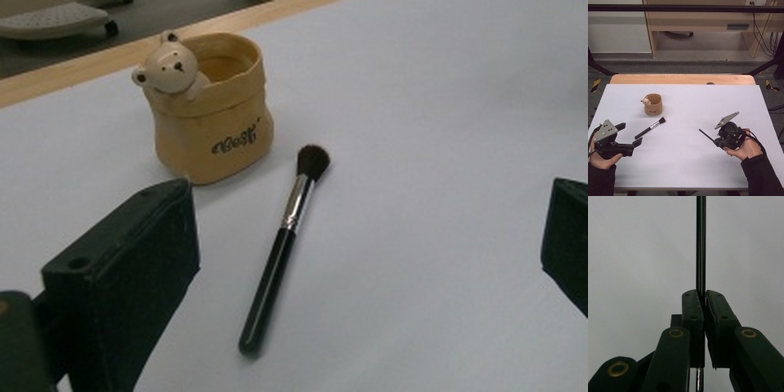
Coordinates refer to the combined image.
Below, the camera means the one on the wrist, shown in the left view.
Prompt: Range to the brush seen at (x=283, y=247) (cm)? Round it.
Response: 23

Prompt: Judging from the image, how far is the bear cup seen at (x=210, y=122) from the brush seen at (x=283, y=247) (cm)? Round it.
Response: 9

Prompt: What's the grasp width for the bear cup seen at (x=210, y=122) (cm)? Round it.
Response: 7

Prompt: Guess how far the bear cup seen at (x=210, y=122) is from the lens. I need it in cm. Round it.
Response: 25

